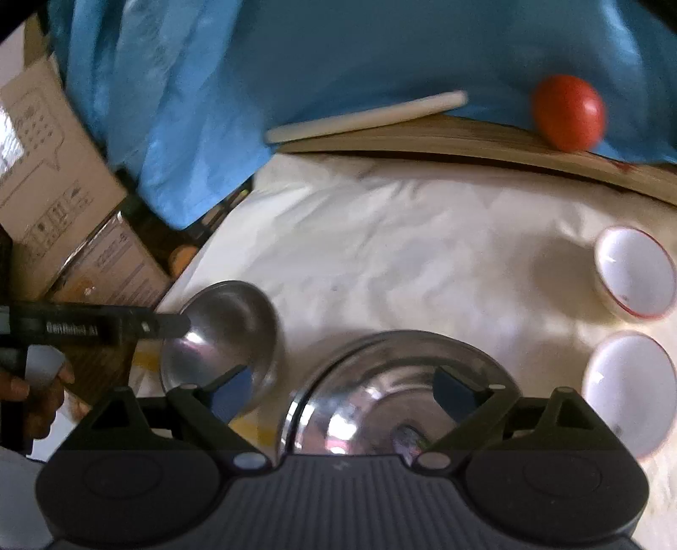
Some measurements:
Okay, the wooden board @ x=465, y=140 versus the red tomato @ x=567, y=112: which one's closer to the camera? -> The red tomato.
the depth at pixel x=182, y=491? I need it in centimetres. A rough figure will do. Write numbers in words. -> Four centimetres.
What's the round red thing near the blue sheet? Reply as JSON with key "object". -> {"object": "red ball or tomato-like item"}
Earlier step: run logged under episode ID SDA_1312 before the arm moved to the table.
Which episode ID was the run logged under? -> The run was logged under episode ID SDA_1312.
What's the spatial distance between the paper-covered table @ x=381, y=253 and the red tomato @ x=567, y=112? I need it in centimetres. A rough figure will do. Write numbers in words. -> Twenty-two centimetres.
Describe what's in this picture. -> A gripper hovers over a pale-covered table with metal bowls, two white cups, a round red object and a pale rod on a wooden strip, with a blue sheet behind and cardboard boxes to the left.
